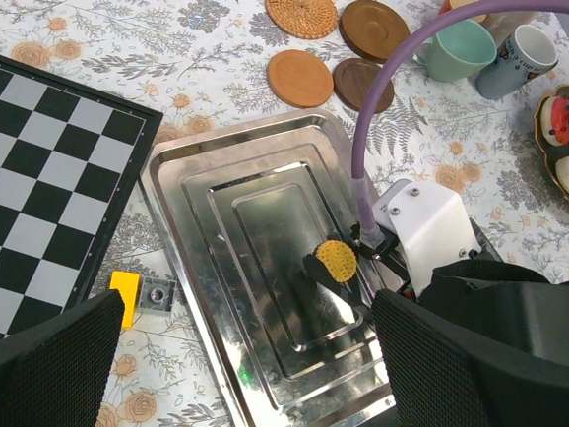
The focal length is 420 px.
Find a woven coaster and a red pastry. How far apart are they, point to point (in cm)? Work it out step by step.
Woven coaster: pixel (307, 25), depth ≈ 58.8 cm
Red pastry: pixel (559, 110), depth ≈ 57.6 cm
Difference in the image plane ≈ 36.7 cm
Depth difference = 58.8 − 57.6 = 1.2 cm
Distance = √(difference in the image plane² + depth difference²) = √(36.7² + 1.2²) = 36.7 cm
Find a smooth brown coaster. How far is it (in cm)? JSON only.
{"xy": [301, 84], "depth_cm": 54.7}
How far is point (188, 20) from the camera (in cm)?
54.4
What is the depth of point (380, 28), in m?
0.615
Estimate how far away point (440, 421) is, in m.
0.099
